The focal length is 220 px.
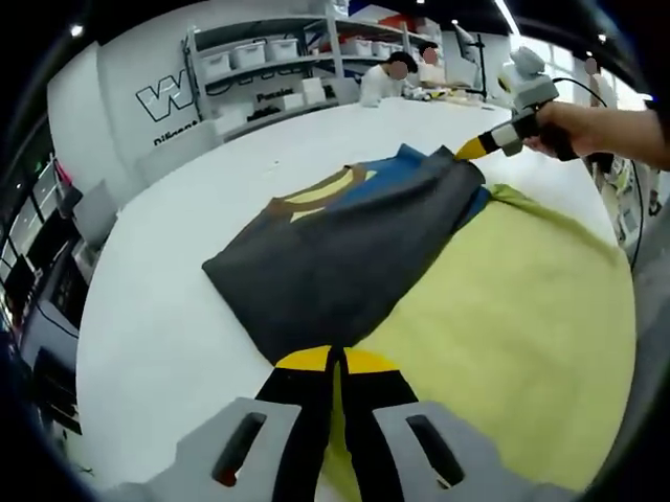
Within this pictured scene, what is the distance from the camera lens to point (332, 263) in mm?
171

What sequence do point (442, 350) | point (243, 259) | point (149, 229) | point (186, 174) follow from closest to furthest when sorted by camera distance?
point (442, 350) < point (243, 259) < point (149, 229) < point (186, 174)

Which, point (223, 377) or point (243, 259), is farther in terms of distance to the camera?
point (243, 259)

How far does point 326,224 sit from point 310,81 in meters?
2.484

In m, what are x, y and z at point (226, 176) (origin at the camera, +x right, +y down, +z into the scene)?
(-0.236, -0.156, 0.402)

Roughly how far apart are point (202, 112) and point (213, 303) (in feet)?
8.292

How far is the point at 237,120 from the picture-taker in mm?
1583

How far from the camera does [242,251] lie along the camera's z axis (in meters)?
0.201

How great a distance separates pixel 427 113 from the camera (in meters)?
0.659

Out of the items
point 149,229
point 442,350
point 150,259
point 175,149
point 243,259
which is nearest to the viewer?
point 442,350

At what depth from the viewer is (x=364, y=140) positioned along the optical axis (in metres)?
0.423

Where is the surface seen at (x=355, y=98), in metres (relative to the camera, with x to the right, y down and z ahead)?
(0.146, -1.440, 1.746)

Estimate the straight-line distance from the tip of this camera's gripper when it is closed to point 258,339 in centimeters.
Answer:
5.0

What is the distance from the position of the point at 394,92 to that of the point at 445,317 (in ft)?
6.279

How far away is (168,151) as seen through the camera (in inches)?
27.30

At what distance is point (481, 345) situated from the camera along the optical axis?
10.6cm

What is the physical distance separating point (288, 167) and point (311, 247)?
0.762 feet

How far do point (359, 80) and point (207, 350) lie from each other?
3.742 metres

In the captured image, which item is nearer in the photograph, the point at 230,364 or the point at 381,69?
the point at 230,364

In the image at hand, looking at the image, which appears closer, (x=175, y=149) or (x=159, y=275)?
(x=159, y=275)

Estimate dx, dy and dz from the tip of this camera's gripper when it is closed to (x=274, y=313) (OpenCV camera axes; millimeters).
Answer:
(-41, -9, 17)

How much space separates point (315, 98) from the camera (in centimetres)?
200.5

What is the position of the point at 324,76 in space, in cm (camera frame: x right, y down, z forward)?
(-22.0, -240.0, 236.9)

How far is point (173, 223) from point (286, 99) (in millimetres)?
2211

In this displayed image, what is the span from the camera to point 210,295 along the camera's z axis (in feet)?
0.556

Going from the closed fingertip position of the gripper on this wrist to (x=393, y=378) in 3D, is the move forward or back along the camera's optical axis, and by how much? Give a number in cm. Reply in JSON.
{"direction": "back", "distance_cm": 4.9}

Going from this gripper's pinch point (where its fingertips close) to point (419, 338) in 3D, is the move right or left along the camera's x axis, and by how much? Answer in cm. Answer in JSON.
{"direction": "right", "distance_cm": 5.0}
